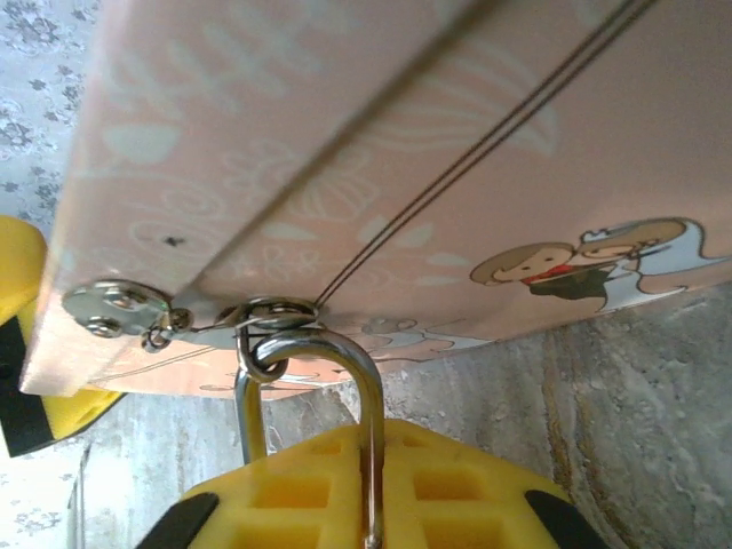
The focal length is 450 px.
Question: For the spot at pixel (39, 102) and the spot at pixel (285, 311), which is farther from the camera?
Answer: spot at pixel (39, 102)

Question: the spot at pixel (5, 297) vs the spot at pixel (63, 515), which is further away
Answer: spot at pixel (63, 515)

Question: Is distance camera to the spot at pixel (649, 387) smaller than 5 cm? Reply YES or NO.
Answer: NO

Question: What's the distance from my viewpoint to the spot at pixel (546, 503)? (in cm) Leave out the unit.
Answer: 6.0

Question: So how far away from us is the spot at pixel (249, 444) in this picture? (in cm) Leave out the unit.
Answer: 9.0

